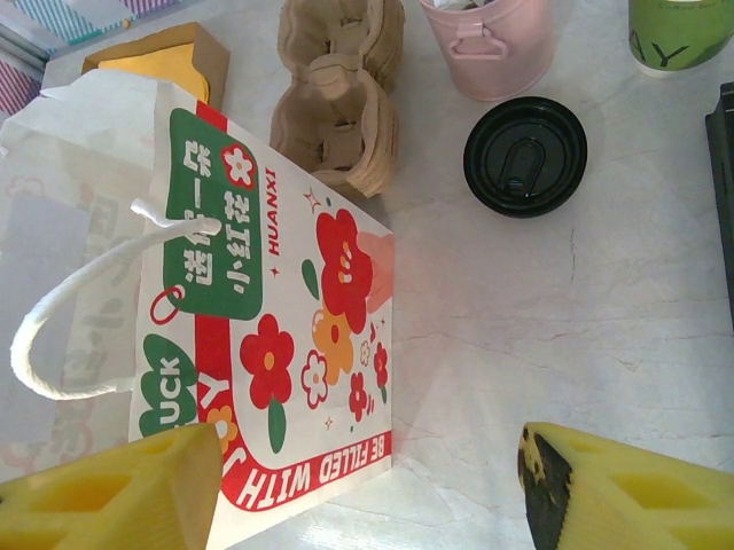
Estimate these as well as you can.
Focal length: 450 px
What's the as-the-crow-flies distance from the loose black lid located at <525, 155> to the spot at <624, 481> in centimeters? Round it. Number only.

33

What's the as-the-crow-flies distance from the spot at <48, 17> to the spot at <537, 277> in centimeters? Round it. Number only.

86

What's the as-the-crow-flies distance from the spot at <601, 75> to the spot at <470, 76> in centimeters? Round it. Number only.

11

